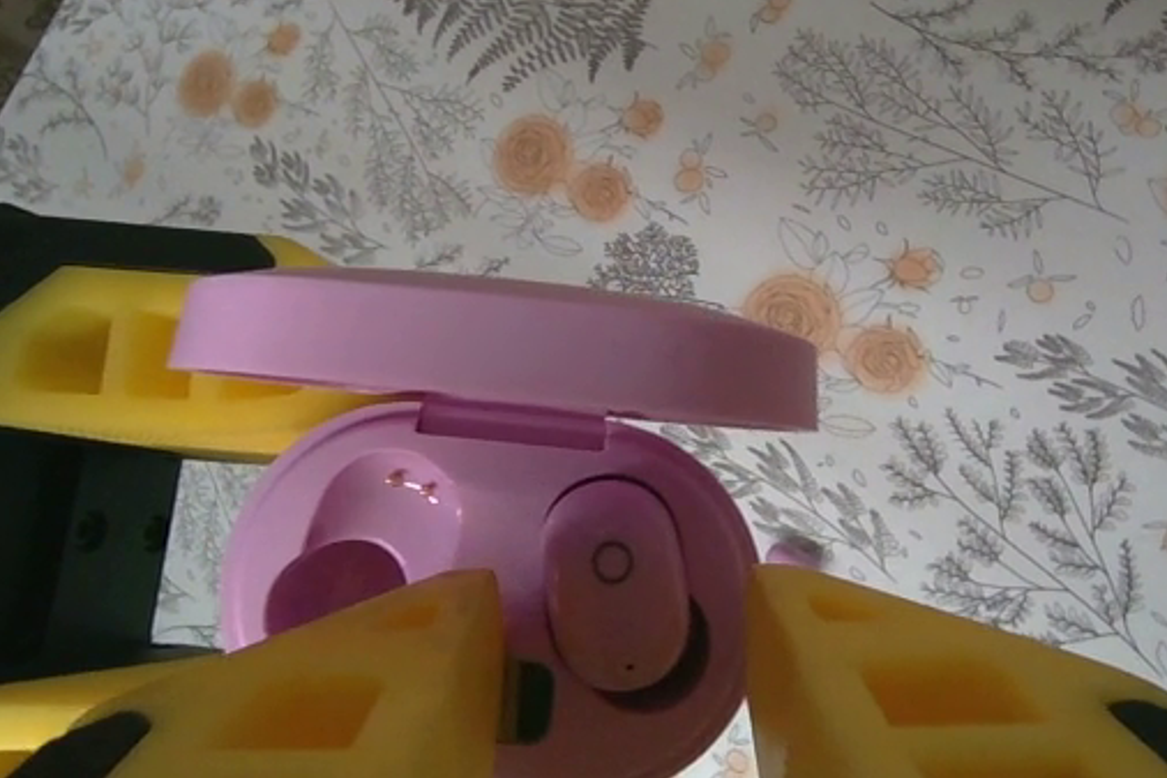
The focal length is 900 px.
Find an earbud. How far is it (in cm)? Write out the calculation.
Location: (612, 548)
Edges: (606, 481), (626, 690)
Size in pixels = sqrt((626 - 606)**2 + (690 - 481)**2) = 210 px
Physical size ~ 2.1 cm
Depth = focal length * physical size / size in pixels = 900 * 2.1 / 210 = 9.0 cm
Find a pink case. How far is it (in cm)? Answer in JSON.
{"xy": [503, 472], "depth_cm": 9.9}
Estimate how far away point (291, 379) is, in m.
0.069
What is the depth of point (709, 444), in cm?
38.1
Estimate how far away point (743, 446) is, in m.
0.376
